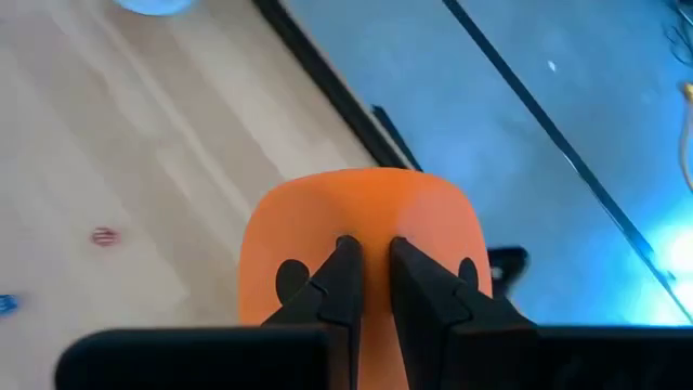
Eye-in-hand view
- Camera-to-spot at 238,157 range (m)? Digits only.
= 0.38
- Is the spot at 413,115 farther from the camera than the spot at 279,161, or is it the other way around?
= spot at 413,115
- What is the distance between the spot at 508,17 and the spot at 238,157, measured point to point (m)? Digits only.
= 1.91
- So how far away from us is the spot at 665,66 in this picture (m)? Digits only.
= 2.09
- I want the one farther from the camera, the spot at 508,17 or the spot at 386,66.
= spot at 508,17
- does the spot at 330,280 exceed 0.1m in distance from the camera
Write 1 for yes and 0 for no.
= 0
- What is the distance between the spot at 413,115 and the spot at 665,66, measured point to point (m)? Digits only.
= 1.77
